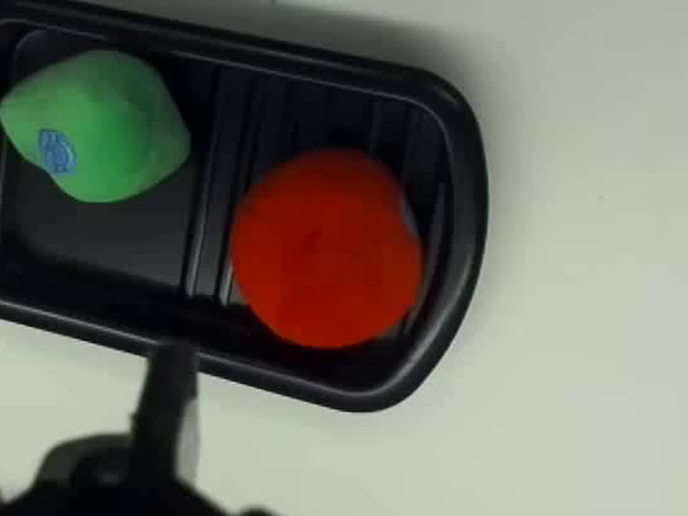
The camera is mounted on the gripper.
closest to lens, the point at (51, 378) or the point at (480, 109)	the point at (480, 109)
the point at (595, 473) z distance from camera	43.3 centimeters
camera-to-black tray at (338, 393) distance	41.7 centimeters
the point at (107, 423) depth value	46.9 centimeters
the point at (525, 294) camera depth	41.8 centimeters
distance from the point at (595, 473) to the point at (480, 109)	17.3 centimeters
